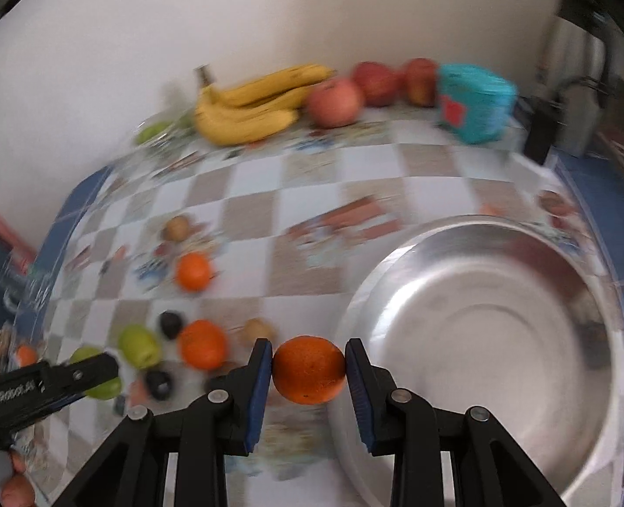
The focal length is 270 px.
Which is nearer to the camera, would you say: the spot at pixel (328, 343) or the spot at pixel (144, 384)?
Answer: spot at pixel (328, 343)
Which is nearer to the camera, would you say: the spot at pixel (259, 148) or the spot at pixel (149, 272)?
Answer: spot at pixel (149, 272)
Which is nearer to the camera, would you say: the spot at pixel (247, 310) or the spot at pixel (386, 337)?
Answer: spot at pixel (386, 337)
